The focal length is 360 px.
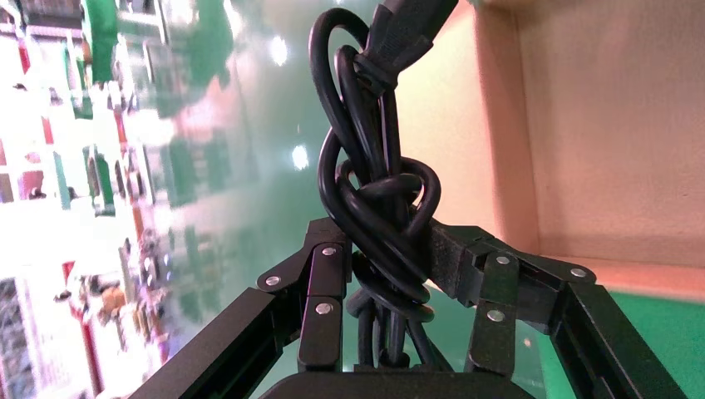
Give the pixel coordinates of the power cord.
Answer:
(378, 208)

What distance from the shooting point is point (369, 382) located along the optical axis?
71mm

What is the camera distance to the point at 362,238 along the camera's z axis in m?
0.136

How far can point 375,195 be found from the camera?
13.8cm
